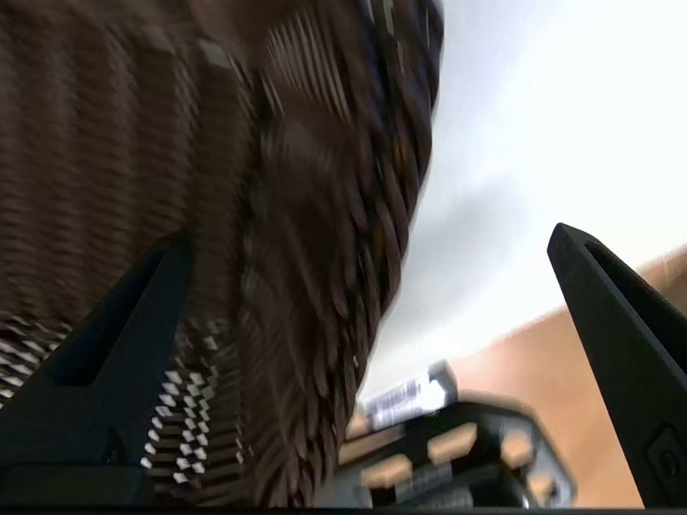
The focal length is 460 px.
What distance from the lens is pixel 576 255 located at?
0.113m

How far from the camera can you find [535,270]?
0.249 metres

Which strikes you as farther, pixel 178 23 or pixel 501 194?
pixel 501 194

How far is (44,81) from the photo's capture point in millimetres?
180

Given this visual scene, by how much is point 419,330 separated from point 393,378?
3.3 centimetres

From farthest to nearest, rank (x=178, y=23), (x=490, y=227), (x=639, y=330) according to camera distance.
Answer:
(x=490, y=227)
(x=178, y=23)
(x=639, y=330)

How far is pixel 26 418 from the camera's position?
0.069 m

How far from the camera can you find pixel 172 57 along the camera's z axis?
0.588 feet

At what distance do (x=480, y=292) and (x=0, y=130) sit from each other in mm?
237

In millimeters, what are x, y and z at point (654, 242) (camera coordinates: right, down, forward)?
(162, -8, 245)

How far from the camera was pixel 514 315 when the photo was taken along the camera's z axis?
0.257m

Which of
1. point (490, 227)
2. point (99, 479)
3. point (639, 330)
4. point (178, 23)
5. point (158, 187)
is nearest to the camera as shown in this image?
point (99, 479)

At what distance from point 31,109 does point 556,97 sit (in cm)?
22.7

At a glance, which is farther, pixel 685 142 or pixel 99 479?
pixel 685 142

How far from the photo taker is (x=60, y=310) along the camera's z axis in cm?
22.4

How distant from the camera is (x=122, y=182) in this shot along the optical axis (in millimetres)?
201

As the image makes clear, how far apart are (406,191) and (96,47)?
13.6cm

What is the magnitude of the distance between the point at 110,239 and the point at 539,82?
0.684ft

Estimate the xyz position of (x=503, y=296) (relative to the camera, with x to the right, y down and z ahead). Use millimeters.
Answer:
(86, 21, 253)

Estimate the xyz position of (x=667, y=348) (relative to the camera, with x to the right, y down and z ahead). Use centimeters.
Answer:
(6.2, 1.8, 9.0)

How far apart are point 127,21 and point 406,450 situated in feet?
0.820

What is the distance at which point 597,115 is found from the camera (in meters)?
0.219
